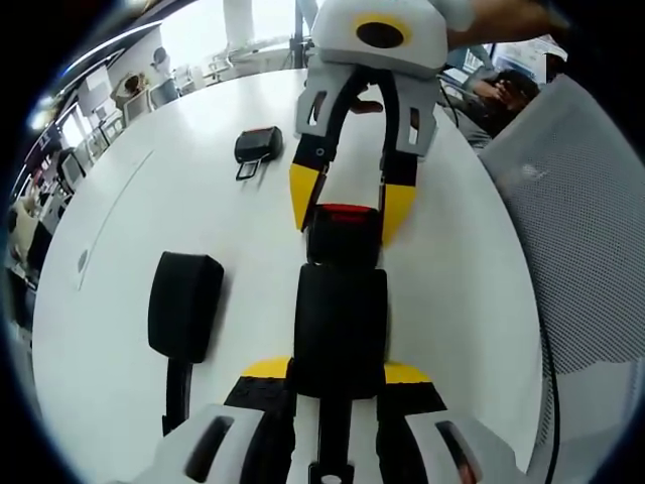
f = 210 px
What's the depth to pixel (273,170) in centimeters? Just the number.
20.3
What's the depth to pixel (356,203) in centimeters? Just the number.
18.3
What's the depth to pixel (357,161) in centimeters? Just the number.
21.1
What's the depth to pixel (186,195) in centimeters? Just the number.
19.0
What's the depth to pixel (384,268) in centimeters? Just the number.
15.5
